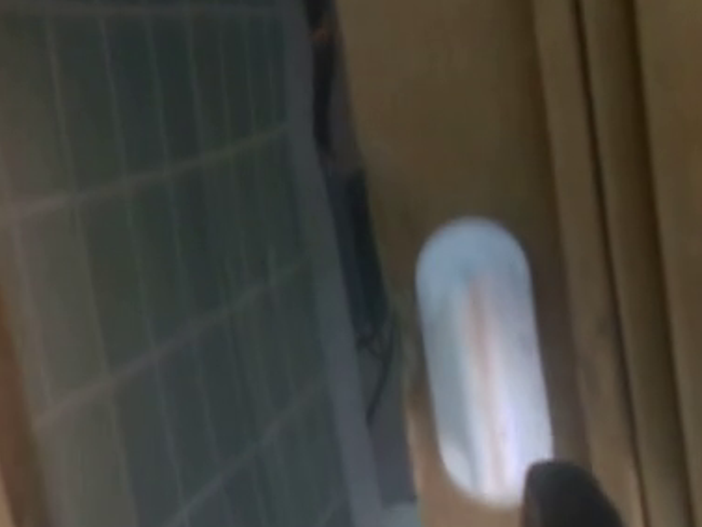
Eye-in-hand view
distance camera to the spot at [423, 473]: 135 millimeters
foreground pick, the spot at [38, 324] vs the spot at [567, 477]: the spot at [567, 477]
the spot at [488, 380] depth value: 127 millimeters
the spot at [60, 419] z-depth: 234 millimeters
range the spot at [567, 477] to the spot at [60, 419]: 150 millimeters
